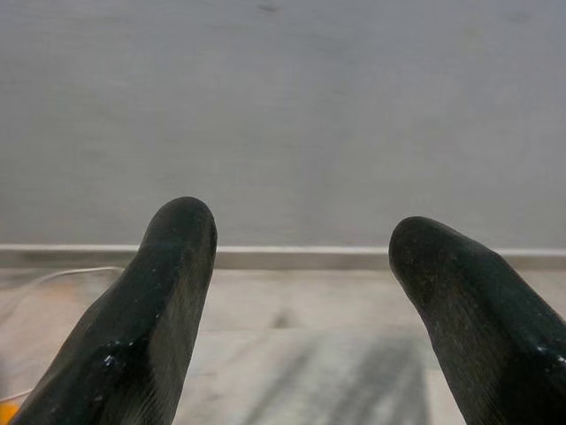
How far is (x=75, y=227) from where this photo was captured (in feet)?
2.808

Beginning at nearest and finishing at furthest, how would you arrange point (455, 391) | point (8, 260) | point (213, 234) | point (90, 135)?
point (455, 391)
point (213, 234)
point (90, 135)
point (8, 260)

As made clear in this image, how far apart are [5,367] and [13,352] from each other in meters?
0.030

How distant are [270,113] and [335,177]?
0.212 metres

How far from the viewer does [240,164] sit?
795mm

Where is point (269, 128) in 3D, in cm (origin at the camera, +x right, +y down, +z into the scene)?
(-3.7, -17.8, 75.8)

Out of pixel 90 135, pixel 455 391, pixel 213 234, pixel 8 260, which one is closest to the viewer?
pixel 455 391

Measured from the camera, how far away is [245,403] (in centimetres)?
79.2

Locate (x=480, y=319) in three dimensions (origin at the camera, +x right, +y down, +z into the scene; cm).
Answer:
(3.5, 1.9, 6.5)

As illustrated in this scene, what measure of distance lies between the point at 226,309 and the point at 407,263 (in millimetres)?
882

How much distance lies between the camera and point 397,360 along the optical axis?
0.896m

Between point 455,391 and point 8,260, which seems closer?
point 455,391

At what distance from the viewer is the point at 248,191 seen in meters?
0.833

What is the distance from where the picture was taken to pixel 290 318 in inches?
36.73

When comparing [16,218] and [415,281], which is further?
[16,218]

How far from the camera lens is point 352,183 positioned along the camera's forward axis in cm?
84.8

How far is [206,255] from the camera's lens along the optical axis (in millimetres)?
92

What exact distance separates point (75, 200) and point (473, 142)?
91.6 cm

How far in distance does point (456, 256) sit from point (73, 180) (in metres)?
0.882

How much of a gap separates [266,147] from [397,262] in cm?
69.9

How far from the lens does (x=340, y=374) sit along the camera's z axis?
852mm

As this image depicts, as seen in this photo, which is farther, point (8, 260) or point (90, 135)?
point (8, 260)

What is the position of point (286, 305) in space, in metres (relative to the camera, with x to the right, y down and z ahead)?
(0.000, 0.246, 0.956)
